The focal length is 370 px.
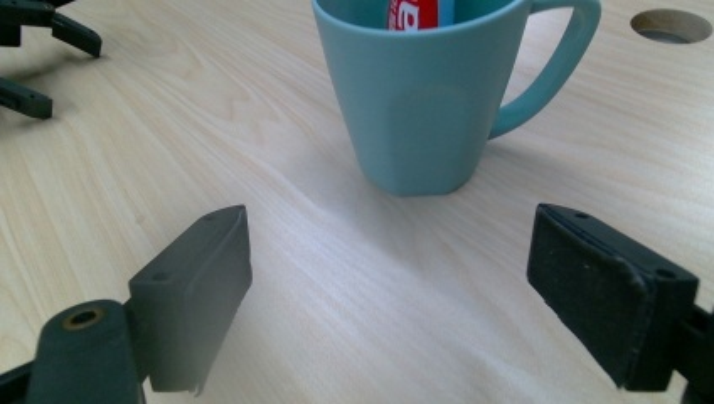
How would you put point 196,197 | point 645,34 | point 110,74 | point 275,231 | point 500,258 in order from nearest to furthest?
point 500,258 < point 275,231 < point 196,197 < point 645,34 < point 110,74

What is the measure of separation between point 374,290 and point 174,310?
12.3 centimetres

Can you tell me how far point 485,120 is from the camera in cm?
16.4

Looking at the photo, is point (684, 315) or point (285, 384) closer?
point (684, 315)

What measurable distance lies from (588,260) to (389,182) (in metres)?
0.127

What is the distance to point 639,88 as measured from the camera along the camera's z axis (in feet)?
0.770

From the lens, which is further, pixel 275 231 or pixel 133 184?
pixel 133 184

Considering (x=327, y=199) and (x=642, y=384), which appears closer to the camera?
(x=642, y=384)

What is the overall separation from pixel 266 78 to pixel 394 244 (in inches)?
7.31

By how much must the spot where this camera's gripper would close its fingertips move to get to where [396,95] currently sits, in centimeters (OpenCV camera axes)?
(0.7, -4.7, 2.8)

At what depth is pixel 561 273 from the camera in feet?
0.273

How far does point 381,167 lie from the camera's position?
187mm

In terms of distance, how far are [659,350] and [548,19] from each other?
1.004 feet

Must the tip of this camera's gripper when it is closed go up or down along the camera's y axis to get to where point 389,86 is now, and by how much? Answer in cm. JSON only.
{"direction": "up", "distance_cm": 5.0}

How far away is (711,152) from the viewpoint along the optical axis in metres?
0.198

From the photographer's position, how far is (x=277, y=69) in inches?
11.82

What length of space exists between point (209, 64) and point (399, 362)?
0.290 meters

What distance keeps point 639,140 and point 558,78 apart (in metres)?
0.078

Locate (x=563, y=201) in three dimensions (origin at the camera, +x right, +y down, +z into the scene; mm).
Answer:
(109, 0, 192)

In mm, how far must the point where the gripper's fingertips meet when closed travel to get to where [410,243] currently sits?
81

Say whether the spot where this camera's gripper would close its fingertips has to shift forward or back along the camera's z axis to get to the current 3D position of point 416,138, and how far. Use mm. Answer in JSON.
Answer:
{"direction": "forward", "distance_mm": 49}

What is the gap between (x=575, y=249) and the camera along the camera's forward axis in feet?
0.258

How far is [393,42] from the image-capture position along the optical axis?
0.122 m

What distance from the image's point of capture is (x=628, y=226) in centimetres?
18.0

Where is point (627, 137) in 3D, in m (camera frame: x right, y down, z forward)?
(0.158, -0.037, 0.212)

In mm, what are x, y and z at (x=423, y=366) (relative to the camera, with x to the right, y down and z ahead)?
(28, 70, 154)

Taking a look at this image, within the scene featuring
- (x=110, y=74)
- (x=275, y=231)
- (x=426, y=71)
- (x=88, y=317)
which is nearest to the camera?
(x=88, y=317)
